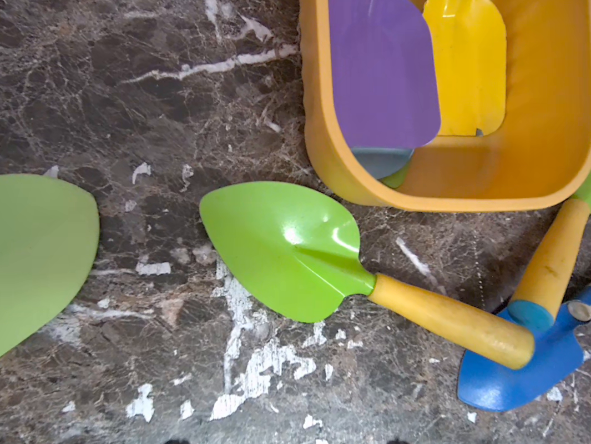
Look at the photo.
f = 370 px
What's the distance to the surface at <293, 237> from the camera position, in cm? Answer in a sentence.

The surface at <293, 237> sits 22.5 cm from the camera.

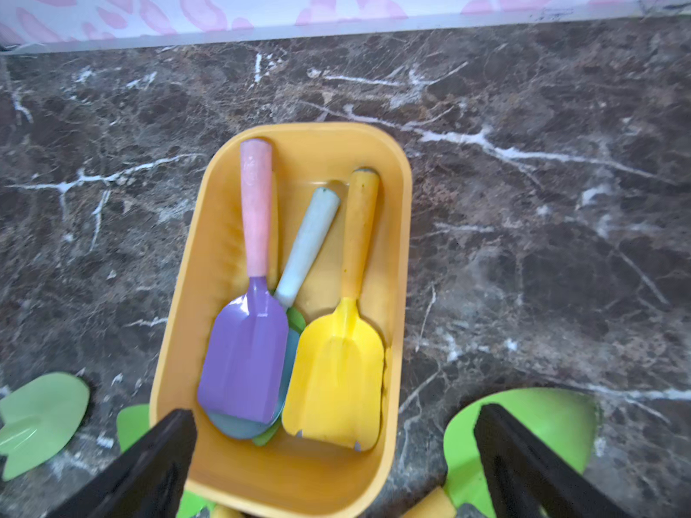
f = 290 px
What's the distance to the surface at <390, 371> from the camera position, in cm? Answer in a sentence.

The surface at <390, 371> sits 17.9 cm from the camera.

